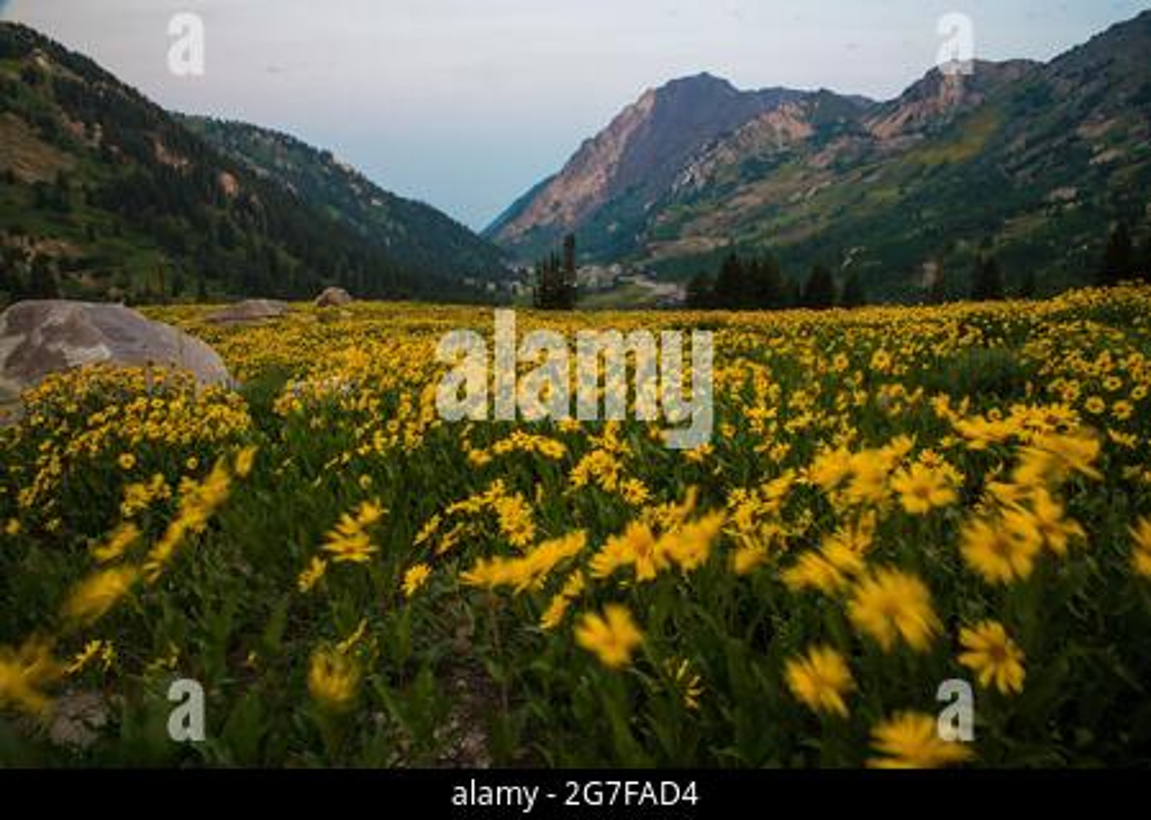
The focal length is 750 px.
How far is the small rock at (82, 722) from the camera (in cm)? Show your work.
Edge pixels: (50, 719), (107, 719)
Actual span ≈ 28.8 cm
Span in the image = 107 − 50 = 57 px
Depth = focal length × actual span ÷ span in the image = 750 × 28.8 ÷ 57 = 378.9 cm
